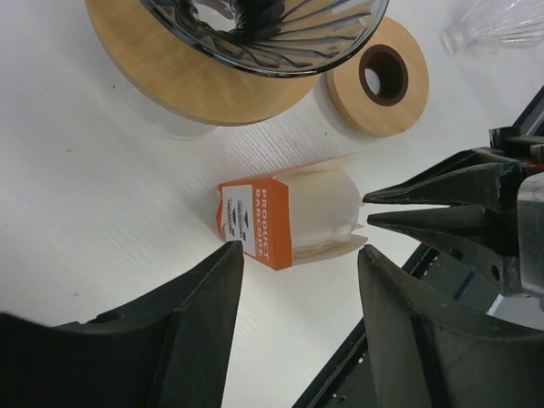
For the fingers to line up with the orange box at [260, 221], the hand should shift 2.3 cm left.
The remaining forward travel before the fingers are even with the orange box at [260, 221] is 4.7 cm.
